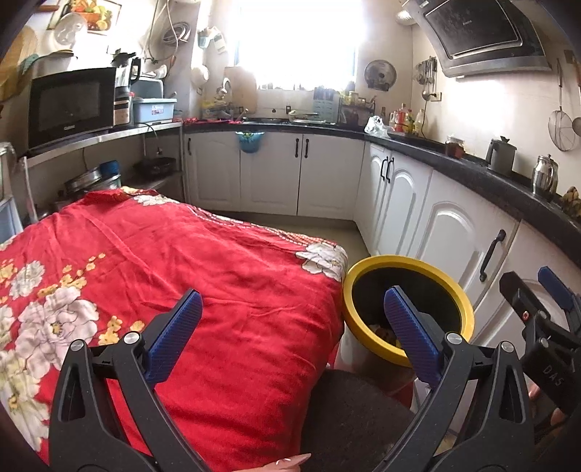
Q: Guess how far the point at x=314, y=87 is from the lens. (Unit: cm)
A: 169.3 cm
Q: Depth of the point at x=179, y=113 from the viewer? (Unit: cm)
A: 137.9 cm
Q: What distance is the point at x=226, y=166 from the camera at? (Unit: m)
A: 1.485 m
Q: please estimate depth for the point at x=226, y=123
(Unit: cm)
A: 133.7 cm
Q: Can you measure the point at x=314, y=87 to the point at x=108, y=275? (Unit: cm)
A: 203.2 cm
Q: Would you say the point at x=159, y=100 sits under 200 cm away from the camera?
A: Yes
